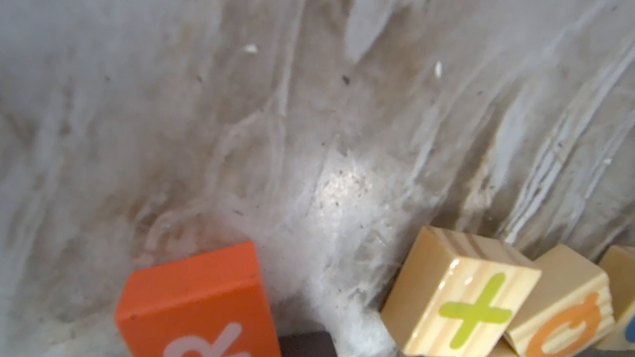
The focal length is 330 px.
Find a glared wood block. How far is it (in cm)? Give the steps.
Location: (467, 280)
Endpoints: (428, 356), (487, 238)
Apparent span = √((487 - 428)² + (356 - 238)²) = 132 px
Actual span ≈ 3.4 cm
Distance from the camera = focal length · actual span / apparent span = 330 · 3.4 / 132 = 8.5 cm
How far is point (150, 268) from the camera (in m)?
0.074
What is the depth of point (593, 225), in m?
0.101
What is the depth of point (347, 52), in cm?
6.5
